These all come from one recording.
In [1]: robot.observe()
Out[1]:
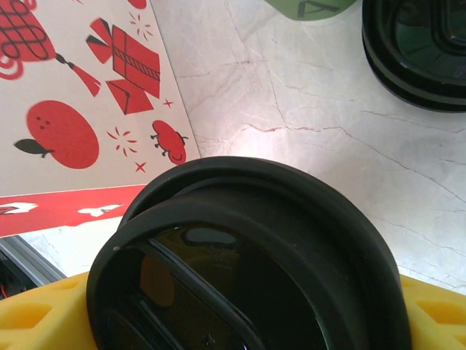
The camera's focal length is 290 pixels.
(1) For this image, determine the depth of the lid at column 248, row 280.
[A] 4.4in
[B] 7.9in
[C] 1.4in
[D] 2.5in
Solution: [D]
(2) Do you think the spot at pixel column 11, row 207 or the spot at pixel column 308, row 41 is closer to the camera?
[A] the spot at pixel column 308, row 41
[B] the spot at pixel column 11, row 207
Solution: [B]
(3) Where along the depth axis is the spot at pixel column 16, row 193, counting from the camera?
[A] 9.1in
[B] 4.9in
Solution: [B]
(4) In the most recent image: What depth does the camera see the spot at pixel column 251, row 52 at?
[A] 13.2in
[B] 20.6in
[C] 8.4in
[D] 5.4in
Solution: [C]
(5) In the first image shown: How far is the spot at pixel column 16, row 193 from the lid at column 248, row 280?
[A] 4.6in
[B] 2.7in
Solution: [A]
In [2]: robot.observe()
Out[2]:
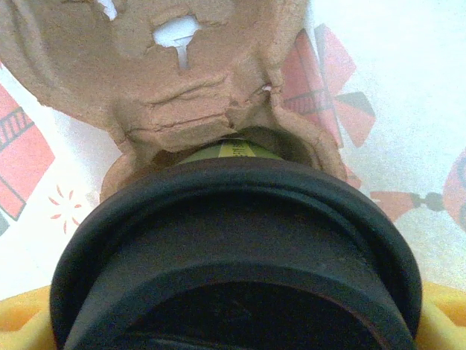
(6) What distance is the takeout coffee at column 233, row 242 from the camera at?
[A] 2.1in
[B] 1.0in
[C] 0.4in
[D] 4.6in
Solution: [A]
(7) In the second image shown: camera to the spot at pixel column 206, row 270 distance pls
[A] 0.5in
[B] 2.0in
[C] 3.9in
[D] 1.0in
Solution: [B]
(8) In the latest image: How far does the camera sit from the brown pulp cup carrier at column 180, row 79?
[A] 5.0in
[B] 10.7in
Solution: [A]
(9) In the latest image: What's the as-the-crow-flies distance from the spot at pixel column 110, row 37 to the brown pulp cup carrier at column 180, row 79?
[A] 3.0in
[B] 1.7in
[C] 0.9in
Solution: [B]
